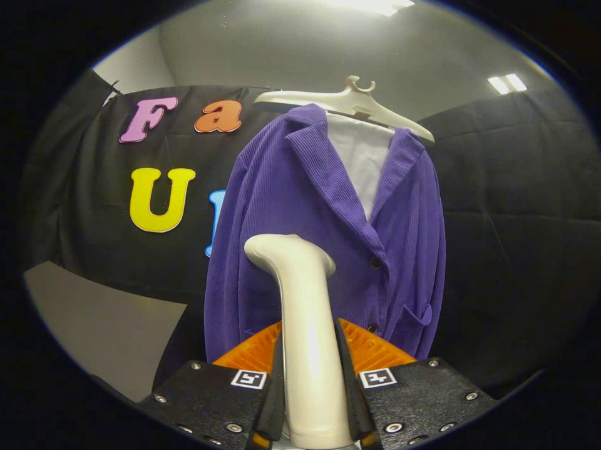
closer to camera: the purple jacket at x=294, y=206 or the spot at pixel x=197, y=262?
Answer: The purple jacket at x=294, y=206.
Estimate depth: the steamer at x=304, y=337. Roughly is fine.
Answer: 0.10m.
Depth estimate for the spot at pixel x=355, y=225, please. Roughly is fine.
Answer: 0.24m.
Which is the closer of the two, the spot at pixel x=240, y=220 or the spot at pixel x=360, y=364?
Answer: The spot at pixel x=360, y=364.
